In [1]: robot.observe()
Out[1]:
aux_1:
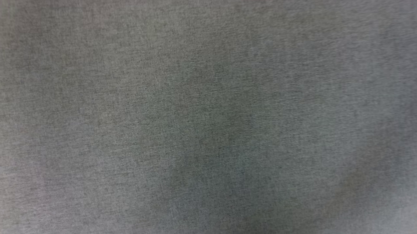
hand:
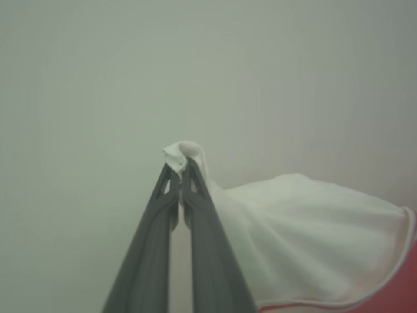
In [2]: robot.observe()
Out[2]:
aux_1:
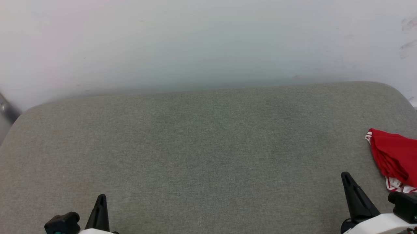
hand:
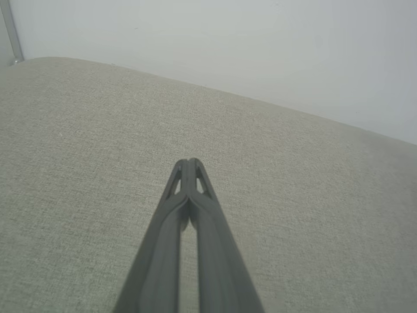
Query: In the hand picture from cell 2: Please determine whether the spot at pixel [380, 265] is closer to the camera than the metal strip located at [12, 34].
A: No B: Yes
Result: B: Yes
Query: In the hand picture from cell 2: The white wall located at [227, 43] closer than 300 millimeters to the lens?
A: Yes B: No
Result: B: No
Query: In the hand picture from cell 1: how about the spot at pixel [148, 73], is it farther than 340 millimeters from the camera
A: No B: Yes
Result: A: No
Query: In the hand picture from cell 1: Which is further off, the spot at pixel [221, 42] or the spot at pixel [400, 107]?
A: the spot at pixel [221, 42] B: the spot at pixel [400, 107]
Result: B: the spot at pixel [400, 107]
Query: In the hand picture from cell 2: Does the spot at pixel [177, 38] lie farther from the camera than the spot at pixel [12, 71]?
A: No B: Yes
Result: B: Yes
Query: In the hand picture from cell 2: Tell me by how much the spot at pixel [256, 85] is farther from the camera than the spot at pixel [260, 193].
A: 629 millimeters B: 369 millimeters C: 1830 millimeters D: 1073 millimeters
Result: B: 369 millimeters
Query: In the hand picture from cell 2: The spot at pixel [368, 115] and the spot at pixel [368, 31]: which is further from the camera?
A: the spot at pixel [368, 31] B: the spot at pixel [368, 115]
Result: B: the spot at pixel [368, 115]
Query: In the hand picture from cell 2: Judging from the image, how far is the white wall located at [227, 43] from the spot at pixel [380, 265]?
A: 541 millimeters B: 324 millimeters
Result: A: 541 millimeters
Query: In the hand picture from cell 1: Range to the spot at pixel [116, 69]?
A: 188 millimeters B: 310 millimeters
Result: A: 188 millimeters
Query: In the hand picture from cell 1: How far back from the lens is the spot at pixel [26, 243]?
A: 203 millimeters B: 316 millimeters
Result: A: 203 millimeters
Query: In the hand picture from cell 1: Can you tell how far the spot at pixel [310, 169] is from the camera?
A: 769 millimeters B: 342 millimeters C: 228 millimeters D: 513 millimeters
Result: C: 228 millimeters
